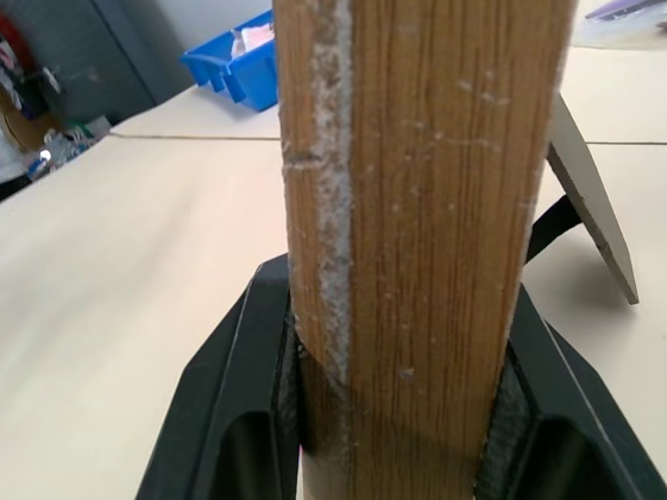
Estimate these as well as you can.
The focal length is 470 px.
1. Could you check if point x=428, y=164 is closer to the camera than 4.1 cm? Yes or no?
no
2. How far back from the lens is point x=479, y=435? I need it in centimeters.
7 cm or so.
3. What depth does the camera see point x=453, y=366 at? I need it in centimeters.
Around 6 cm.
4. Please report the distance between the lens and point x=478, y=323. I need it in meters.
Approximately 0.06 m.
